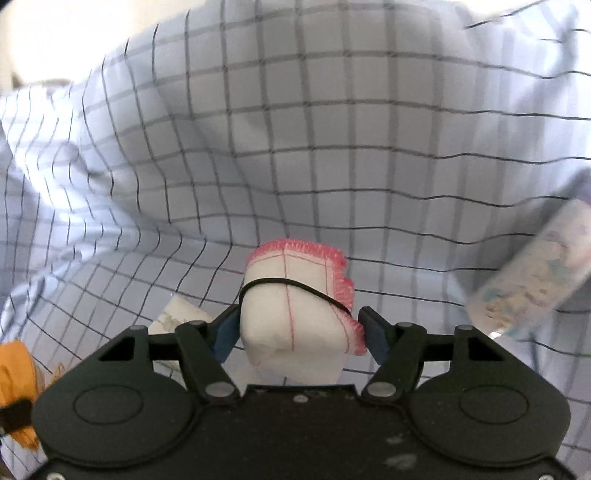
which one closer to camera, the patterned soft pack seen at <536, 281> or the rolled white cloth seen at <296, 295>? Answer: rolled white cloth
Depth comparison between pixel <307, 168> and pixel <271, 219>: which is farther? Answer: pixel <271, 219>
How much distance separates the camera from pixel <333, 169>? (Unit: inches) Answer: 8.1
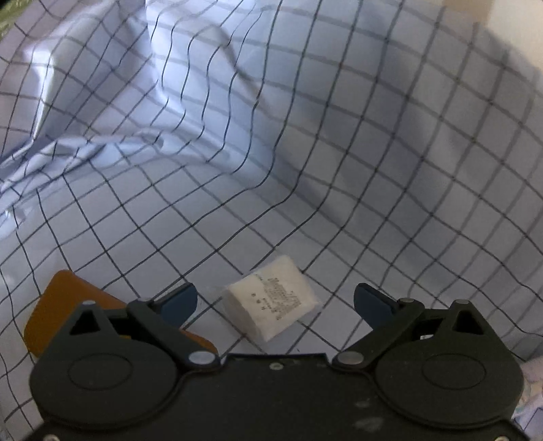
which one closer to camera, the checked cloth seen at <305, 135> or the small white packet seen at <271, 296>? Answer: small white packet
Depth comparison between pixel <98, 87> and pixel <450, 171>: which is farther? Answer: pixel <98, 87>
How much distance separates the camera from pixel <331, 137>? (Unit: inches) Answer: 9.0
